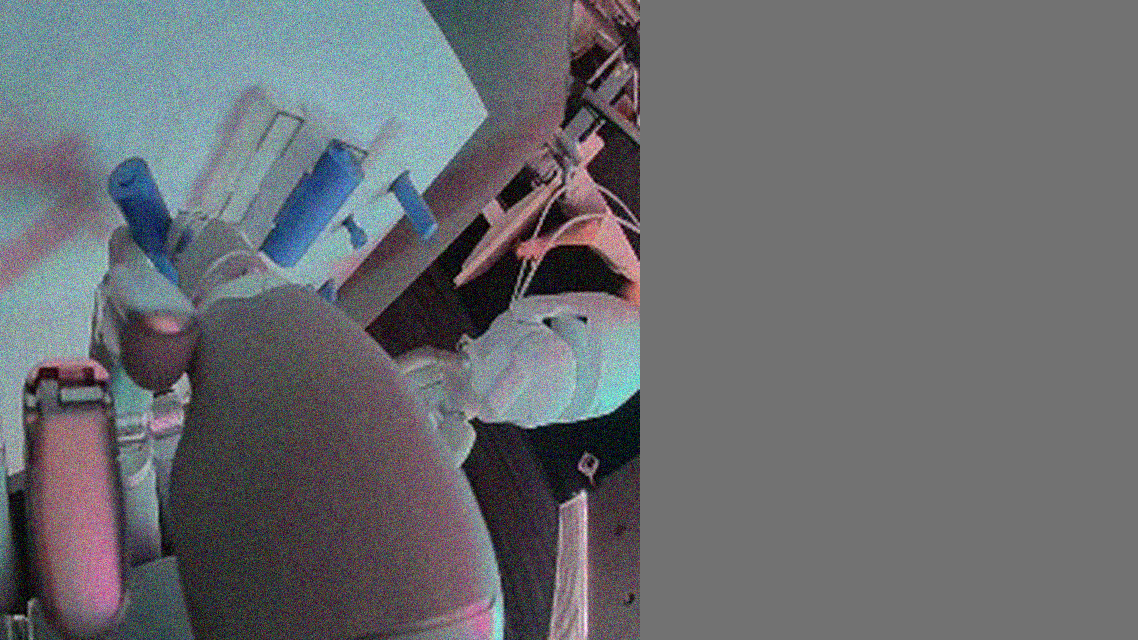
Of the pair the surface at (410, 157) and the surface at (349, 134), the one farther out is the surface at (410, 157).
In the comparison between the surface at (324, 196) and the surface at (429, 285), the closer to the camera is the surface at (324, 196).
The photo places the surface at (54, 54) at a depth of 7.3 centimeters.
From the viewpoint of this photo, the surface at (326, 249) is 30.8 centimeters away.
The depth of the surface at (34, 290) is 12.8 centimeters.
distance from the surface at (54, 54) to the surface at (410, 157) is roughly 26.0 centimeters
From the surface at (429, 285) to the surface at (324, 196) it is 235.2 centimeters.
